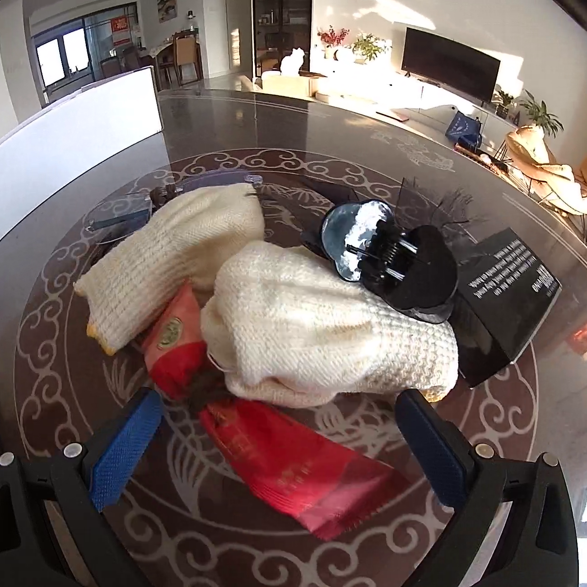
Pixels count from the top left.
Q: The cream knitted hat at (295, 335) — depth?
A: 7.4cm.
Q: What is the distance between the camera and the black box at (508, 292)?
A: 10.2cm.
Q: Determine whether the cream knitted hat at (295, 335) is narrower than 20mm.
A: No.
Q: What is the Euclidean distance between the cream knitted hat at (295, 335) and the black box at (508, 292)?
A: 11.5cm.
